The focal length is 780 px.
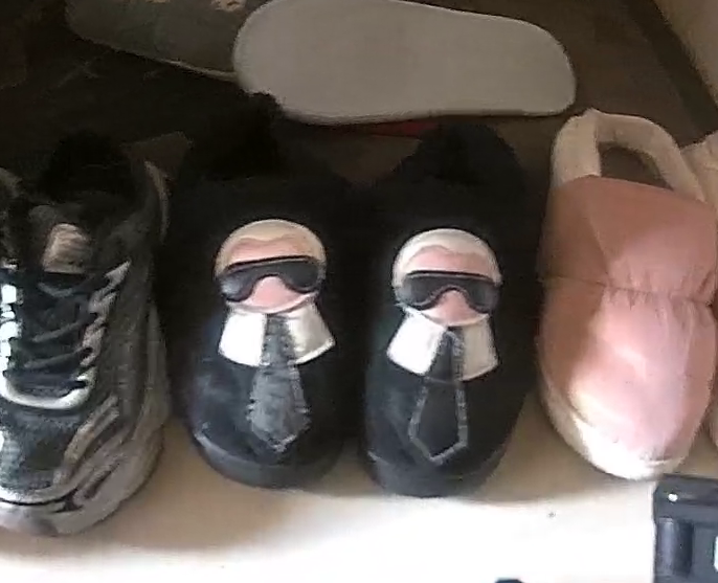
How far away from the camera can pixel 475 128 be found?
0.496 metres

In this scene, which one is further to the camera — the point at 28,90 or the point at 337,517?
the point at 28,90

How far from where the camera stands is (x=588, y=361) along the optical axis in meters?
0.428

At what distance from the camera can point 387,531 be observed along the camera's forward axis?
41.0 cm

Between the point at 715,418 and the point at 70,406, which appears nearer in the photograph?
the point at 70,406

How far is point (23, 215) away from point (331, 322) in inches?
6.88

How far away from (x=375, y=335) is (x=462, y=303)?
0.159ft

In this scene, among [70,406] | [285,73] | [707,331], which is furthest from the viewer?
[285,73]

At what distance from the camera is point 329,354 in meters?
0.400

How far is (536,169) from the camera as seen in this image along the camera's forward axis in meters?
0.567

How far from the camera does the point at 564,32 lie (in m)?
0.678

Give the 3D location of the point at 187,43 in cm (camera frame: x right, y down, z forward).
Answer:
(-12.2, -19.0, 56.0)

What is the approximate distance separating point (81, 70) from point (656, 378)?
0.487 meters

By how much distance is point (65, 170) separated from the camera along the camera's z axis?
16.39 inches

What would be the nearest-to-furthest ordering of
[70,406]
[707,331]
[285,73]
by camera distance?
[70,406], [707,331], [285,73]

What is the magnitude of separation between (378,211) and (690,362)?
0.649 ft

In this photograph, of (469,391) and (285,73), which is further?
(285,73)

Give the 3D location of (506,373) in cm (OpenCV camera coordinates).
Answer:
(8.0, 4.2, 41.4)

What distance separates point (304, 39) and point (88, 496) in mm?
342

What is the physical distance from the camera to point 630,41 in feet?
2.249

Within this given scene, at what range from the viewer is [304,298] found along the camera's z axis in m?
0.398

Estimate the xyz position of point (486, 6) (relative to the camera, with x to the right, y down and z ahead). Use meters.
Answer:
(0.123, -0.264, 0.686)

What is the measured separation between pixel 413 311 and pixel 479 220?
0.209 feet
